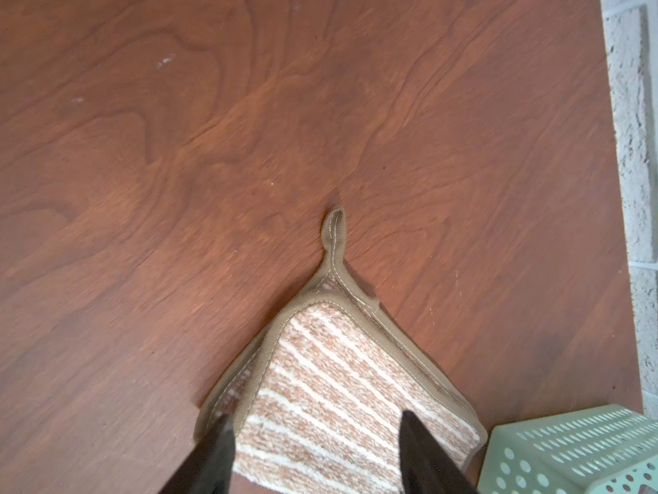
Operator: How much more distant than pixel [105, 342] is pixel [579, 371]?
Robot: about 0.242 m
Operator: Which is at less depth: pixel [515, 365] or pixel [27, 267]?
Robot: pixel [27, 267]
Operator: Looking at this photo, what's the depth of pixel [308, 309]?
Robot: about 0.176 m
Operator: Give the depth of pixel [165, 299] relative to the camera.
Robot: about 0.145 m
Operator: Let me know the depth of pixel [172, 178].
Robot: about 0.138 m
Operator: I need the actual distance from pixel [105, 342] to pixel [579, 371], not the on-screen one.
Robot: about 0.506 m
